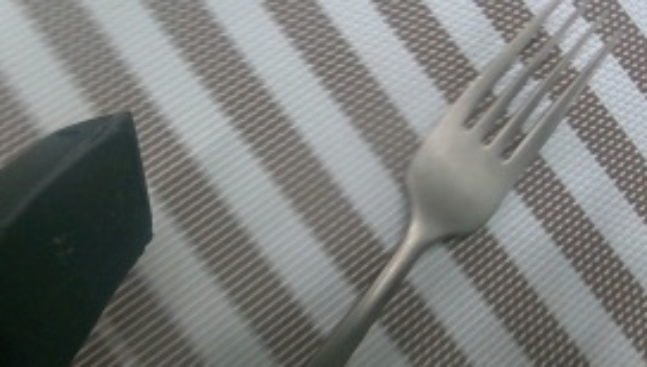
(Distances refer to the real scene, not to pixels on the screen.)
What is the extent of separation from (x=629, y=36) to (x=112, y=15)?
0.128m

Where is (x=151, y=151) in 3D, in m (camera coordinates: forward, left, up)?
(0.116, 0.037, 0.007)

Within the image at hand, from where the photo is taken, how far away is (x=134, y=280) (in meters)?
0.112

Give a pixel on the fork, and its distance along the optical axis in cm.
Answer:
(462, 168), 12.0 cm

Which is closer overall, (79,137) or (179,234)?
(79,137)

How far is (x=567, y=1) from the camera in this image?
129 mm

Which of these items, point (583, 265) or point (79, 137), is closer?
point (79, 137)

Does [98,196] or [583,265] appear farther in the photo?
[583,265]

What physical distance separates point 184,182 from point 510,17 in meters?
0.089

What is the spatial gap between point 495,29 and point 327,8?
0.140ft

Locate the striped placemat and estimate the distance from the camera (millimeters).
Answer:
(224, 72), 120 millimeters

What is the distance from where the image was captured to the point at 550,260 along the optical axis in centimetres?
11.8

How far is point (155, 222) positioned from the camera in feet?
0.374

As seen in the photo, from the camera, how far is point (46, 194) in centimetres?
6.6

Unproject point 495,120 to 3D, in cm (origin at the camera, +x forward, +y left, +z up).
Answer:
(12.2, -4.2, 1.5)

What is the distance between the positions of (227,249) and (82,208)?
0.044 meters

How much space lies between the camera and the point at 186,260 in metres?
0.113

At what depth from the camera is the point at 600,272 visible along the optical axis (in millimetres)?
118

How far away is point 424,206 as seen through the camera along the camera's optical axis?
4.63 inches
